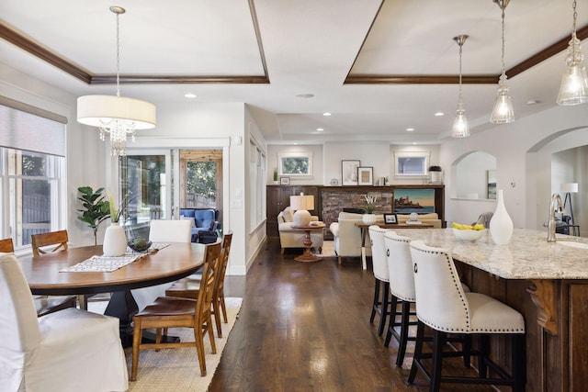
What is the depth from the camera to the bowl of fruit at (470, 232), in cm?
258.8
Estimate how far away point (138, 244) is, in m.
2.865
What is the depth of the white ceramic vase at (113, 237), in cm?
269.7
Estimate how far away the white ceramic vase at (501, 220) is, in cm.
245.1
